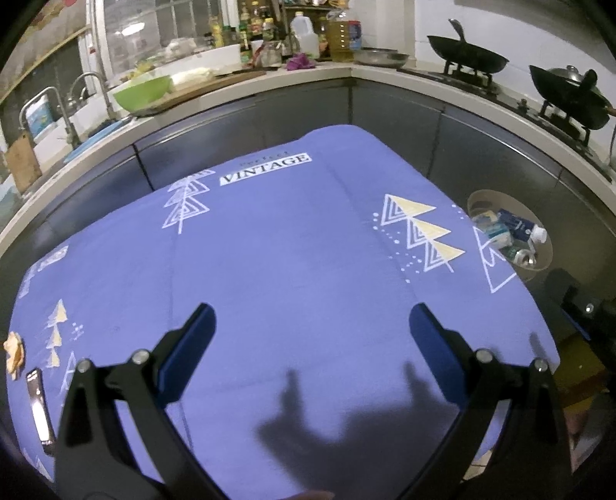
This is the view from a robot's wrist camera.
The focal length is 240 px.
<question>what's the gap in depth from pixel (421, 243) to pixel (287, 98)
Answer in centimetres.</question>
<answer>37.3</answer>
<question>Distance from pixel (287, 98) to pixel (153, 224), in centimetres?</question>
<answer>55.7</answer>
<question>Who's closer to the camera, pixel (291, 418) or pixel (411, 224)?</question>
<answer>pixel (291, 418)</answer>
<question>In this photo, does pixel (302, 426) lie less than 8.8 cm from the point the shot was taken from?</question>
<answer>nope</answer>
